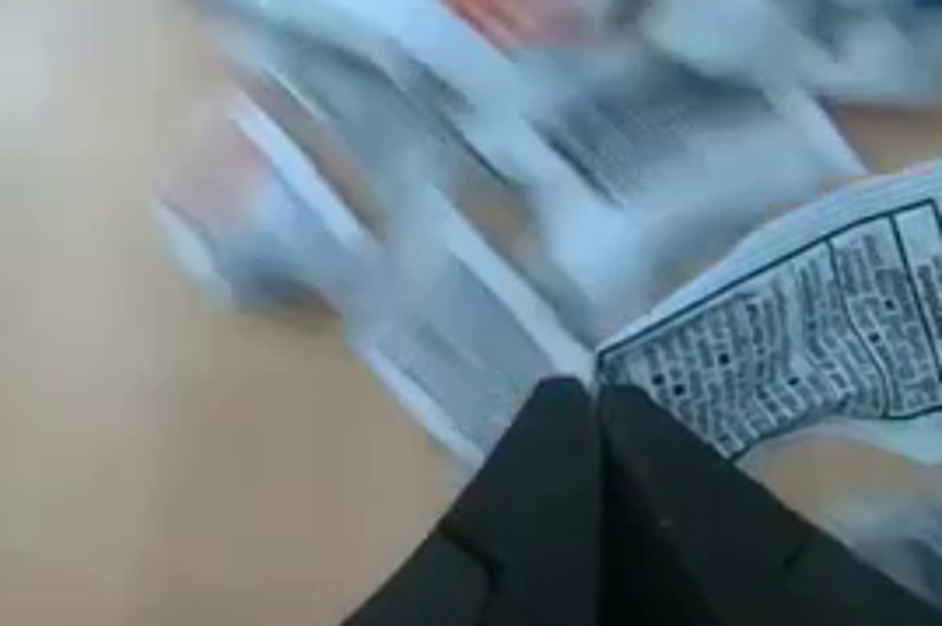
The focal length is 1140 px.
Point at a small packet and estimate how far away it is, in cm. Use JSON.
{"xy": [267, 239], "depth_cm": 21.2}
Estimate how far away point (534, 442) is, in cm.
9.4
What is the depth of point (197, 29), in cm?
24.2
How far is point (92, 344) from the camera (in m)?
0.232
